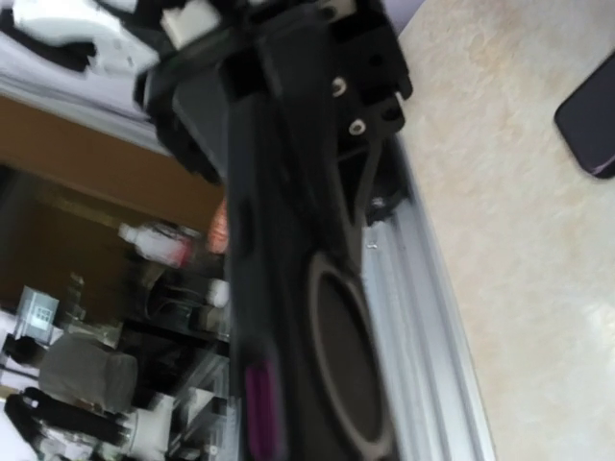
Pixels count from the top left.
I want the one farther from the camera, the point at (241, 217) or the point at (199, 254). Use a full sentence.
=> Between the point at (199, 254) and the point at (241, 217), the one that lies farther from the camera is the point at (199, 254).
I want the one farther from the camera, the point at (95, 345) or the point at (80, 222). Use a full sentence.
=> Between the point at (80, 222) and the point at (95, 345), the one that lies farther from the camera is the point at (80, 222).
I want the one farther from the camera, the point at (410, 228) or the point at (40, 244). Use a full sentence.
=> Between the point at (40, 244) and the point at (410, 228), the one that lies farther from the camera is the point at (40, 244).
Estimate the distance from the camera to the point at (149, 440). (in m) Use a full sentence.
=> The distance from the camera to the point at (149, 440) is 0.948 meters.
